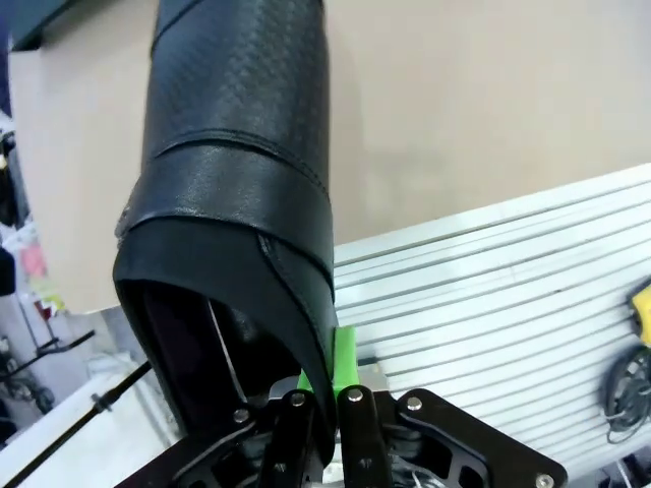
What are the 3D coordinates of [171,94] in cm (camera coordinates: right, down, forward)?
(-5.2, -5.2, 10.8)

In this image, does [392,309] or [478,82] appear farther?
[392,309]

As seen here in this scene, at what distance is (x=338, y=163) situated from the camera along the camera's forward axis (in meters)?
0.333

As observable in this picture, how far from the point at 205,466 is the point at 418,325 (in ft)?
1.485

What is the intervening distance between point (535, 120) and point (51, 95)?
0.563 meters

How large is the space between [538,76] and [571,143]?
7.3cm

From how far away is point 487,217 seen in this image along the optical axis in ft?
1.499

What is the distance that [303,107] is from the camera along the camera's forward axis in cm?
11.4

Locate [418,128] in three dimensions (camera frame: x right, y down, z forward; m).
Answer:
(0.083, -0.110, 0.316)

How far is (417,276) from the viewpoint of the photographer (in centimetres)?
48.8

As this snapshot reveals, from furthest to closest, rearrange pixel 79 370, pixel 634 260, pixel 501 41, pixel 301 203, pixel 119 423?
pixel 79 370, pixel 119 423, pixel 634 260, pixel 501 41, pixel 301 203

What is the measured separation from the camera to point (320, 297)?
0.348 feet

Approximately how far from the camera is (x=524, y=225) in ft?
1.483

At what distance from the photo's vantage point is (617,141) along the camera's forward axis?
0.945 feet

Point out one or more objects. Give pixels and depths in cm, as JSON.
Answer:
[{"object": "held shoe", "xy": [240, 203], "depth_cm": 9.2}]

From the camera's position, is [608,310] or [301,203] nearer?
[301,203]

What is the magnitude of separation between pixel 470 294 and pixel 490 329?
0.067m

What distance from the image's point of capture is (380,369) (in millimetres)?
523
